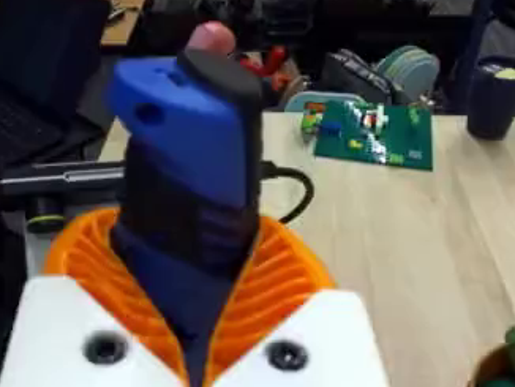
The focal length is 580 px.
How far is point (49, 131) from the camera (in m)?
0.919
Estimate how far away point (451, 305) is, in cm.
61.1
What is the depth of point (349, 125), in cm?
90.2
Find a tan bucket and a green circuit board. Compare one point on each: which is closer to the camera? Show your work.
Tan bucket: at (485, 386), depth ≈ 44.5 cm
Green circuit board: at (367, 133), depth ≈ 88.4 cm
Depths: 44.5 < 88.4
Closer: tan bucket
